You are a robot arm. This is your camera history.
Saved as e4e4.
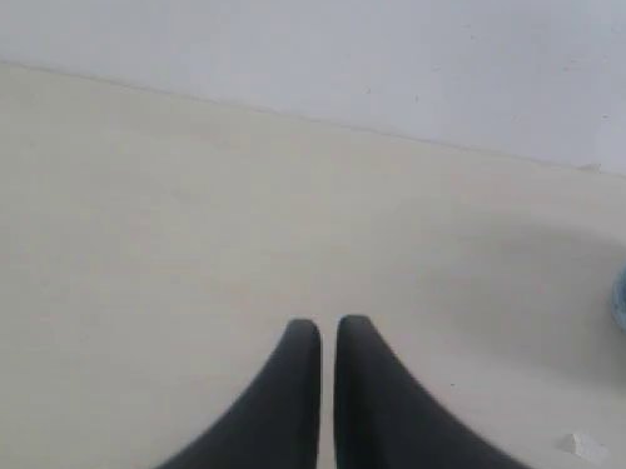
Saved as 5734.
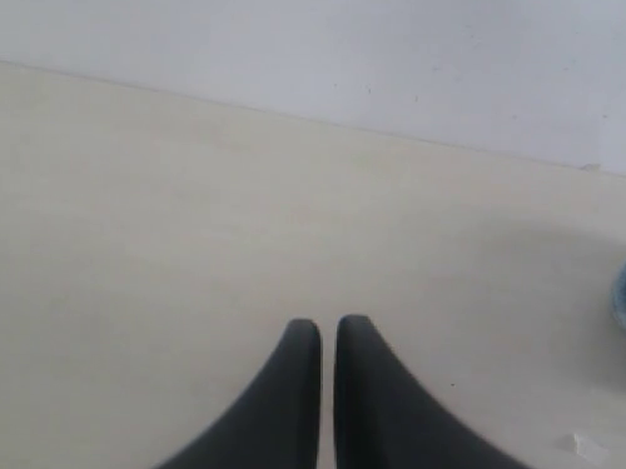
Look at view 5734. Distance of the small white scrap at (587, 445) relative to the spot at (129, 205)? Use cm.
34.4
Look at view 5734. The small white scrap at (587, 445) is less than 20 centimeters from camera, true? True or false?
false
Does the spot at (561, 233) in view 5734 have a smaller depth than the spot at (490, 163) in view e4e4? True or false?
true
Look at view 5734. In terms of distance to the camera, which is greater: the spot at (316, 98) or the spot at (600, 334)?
spot at (316, 98)
